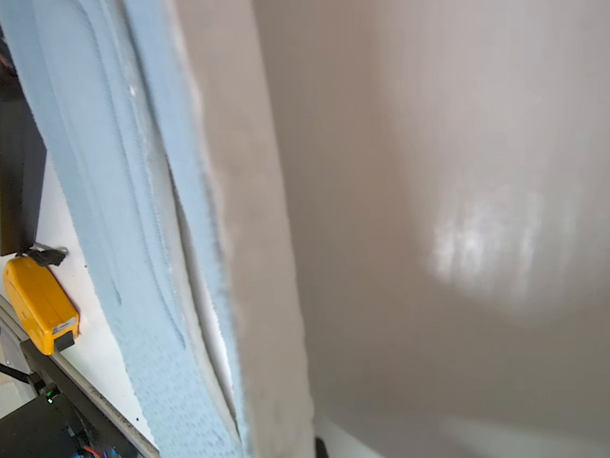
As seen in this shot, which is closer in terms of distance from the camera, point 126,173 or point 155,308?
point 126,173

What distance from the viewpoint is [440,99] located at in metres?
0.058

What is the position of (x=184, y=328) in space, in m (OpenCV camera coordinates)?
(-0.046, 0.035, 0.133)

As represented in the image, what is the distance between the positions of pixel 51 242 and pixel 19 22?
4.92 inches

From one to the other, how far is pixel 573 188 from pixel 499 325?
0.025 meters

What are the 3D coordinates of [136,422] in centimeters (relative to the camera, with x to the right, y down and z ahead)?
(-11.7, 12.5, 23.6)

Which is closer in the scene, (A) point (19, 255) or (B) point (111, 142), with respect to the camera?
(B) point (111, 142)

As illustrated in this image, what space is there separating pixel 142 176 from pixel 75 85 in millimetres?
37

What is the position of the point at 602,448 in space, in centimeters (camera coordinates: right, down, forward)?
(5.3, 3.6, 6.3)

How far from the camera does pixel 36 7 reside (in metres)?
0.116

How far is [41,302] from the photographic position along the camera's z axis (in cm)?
22.0

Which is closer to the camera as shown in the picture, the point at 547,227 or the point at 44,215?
the point at 547,227

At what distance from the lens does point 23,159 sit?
0.163m

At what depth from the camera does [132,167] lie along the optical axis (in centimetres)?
11.3

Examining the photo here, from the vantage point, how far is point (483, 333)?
6.7cm

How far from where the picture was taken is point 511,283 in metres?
0.061

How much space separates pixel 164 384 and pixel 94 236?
7.0cm

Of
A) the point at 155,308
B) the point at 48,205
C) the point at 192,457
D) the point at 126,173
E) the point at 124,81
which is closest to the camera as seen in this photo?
the point at 124,81

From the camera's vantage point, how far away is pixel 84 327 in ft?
0.759

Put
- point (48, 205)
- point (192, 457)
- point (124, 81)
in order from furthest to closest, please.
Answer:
point (48, 205) → point (192, 457) → point (124, 81)

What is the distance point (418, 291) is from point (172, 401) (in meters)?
0.141

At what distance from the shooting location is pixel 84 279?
19.6 cm

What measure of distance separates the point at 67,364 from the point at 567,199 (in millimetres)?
367
